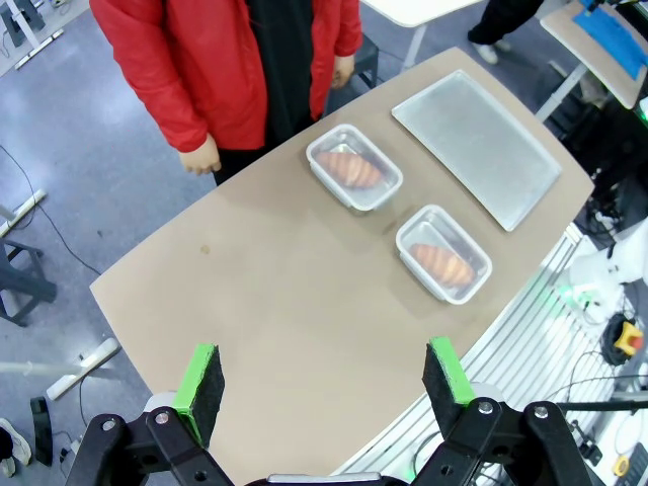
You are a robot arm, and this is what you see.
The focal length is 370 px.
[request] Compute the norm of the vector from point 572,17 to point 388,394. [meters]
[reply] 2.09
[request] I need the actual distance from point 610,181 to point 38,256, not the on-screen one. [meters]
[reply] 3.19
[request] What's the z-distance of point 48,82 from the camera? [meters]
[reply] 1.89
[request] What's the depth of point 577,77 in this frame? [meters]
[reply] 1.34
